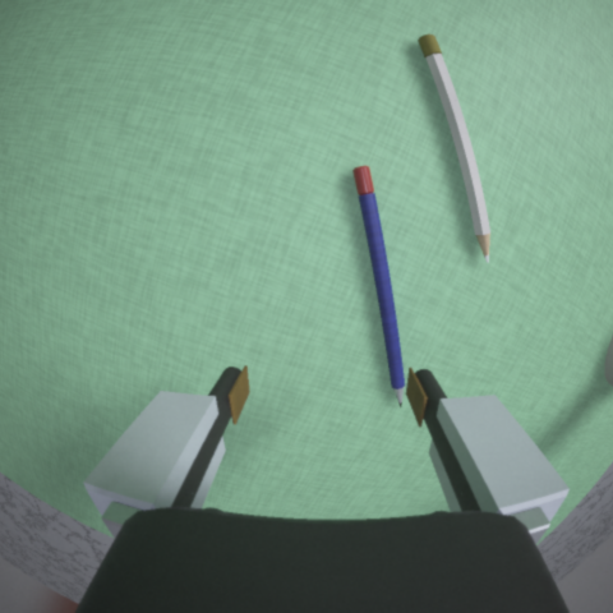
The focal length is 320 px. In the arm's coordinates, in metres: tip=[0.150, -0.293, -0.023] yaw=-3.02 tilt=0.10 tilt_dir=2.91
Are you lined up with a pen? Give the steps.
Pen: pixel (381, 277)
Where the gripper would land: (319, 330)
Error right in the image ≈ 0.030 m
Error up in the image ≈ 0.031 m
Image right, in the arm's axes = (cos(yaw), sin(yaw)) = (cos(-3.02), sin(-3.02)) = (-0.993, -0.121)
Image up, in the arm's axes = (-sin(yaw), cos(yaw)) = (0.121, -0.993)
Move = error right × image right + error up × image up = 0.030 × (-0.993, -0.121) + 0.031 × (0.121, -0.993) = (-0.026, -0.034) m
Goal = tip + move = (0.150, -0.293) + (-0.026, -0.034) = (0.124, -0.327) m
Length of the move = √((-0.026)² + (-0.034)²) = 0.043 m
Lined up (within 0.02 m)? 0.043 ≥ 0.02, so no
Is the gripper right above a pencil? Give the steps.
Pencil: pixel (459, 139)
Where the gripper would land: (319, 330)
Error right in the image ≈ 0.071 m
Error up in the image ≈ 0.105 m
Image right, in the arm's axes = (cos(yaw), sin(yaw)) = (cos(-3.02), sin(-3.02)) = (-0.993, -0.121)
Image up, in the arm's axes = (-sin(yaw), cos(yaw)) = (0.121, -0.993)
Move = error right × image right + error up × image up = 0.071 × (-0.993, -0.121) + 0.105 × (0.121, -0.993) = (-0.058, -0.113) m
Goal = tip + move = (0.150, -0.293) + (-0.058, -0.113) = (0.092, -0.406) m
Length of the move = √((-0.058)² + (-0.113)²) = 0.127 m
Lined up (within 0.02 m)? 0.127 ≥ 0.02, so no
